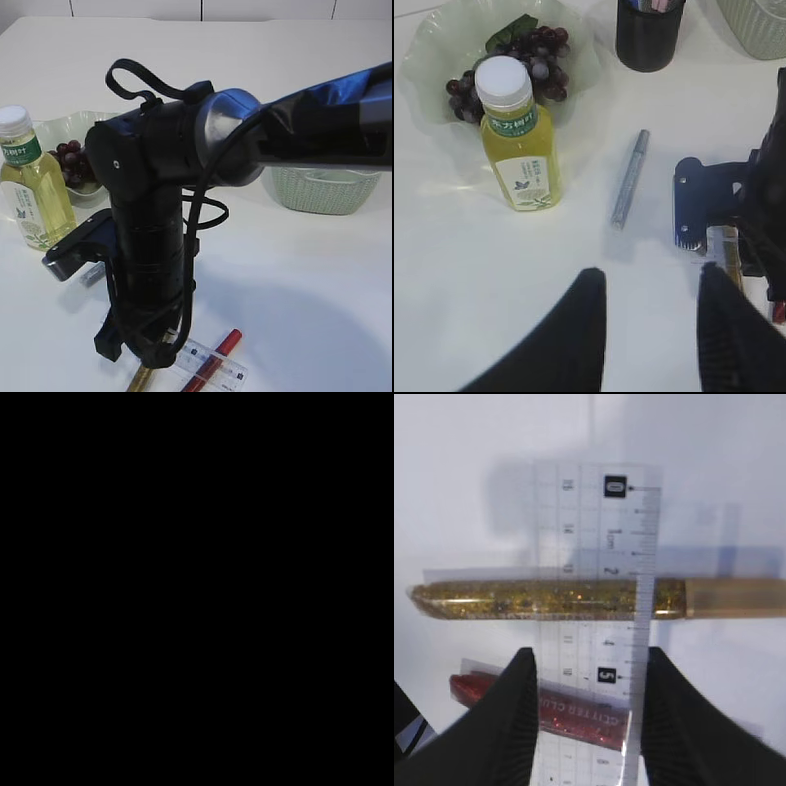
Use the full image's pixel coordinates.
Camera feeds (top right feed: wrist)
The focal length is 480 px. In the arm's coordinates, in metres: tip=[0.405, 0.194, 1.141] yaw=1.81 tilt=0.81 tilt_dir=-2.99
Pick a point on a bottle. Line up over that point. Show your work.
Bottle: at (518, 142)
Going straight down, the gripper lands at: (610, 375)
Offset right in the picture: about -0.088 m
Offset up in the picture: about 0.175 m
Picture right, in the arm's axes = (cos(yaw), sin(yaw)) = (cos(1.81), sin(1.81)) = (-0.237, 0.972)
Picture up, in the arm's axes = (-sin(yaw), cos(yaw)) = (-0.972, -0.237)
Move = offset right * picture right + offset up * picture up = -0.088 * (-0.237, 0.972) + 0.175 * (-0.972, -0.237) = (-0.149, -0.127) m
Goal = tip + move = (0.405, 0.194) + (-0.149, -0.127) = (0.256, 0.067) m
Length of the move = sqrt((-0.149)^2 + (-0.127)^2) = 0.196 m
Lined up to begin with (within 0.02 m)? 0.196 >= 0.02, so no
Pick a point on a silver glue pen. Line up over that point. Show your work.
Silver glue pen: at (630, 179)
Going straight down, the gripper lands at: (610, 375)
Offset right in the picture: about 0.015 m
Offset up in the picture: about 0.205 m
Picture right, in the arm's axes = (cos(yaw), sin(yaw)) = (cos(1.81), sin(1.81)) = (-0.237, 0.972)
Picture up, in the arm's axes = (-sin(yaw), cos(yaw)) = (-0.972, -0.237)
Move = offset right * picture right + offset up * picture up = 0.015 * (-0.237, 0.972) + 0.205 * (-0.972, -0.237) = (-0.203, -0.034) m
Goal = tip + move = (0.405, 0.194) + (-0.203, -0.034) = (0.202, 0.160) m
Length of the move = sqrt((-0.203)^2 + (-0.034)^2) = 0.206 m
Lined up to begin with (within 0.02 m)? 0.206 >= 0.02, so no
